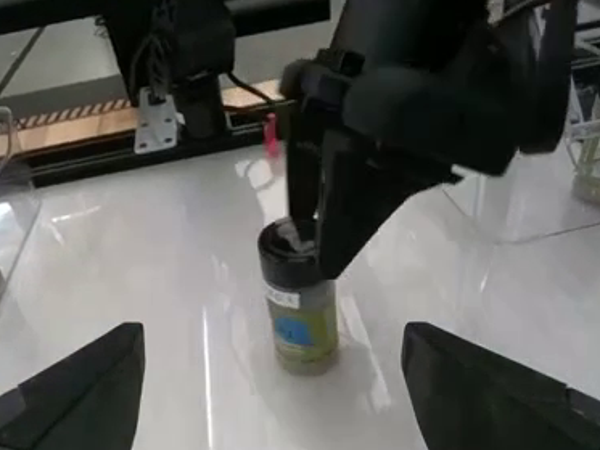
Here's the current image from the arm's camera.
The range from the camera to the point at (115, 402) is 0.081 meters.
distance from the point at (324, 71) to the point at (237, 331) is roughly 0.211 meters
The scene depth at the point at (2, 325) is 0.405 meters.
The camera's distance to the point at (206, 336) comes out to 0.382 meters.
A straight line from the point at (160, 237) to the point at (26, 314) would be 0.137 meters long.
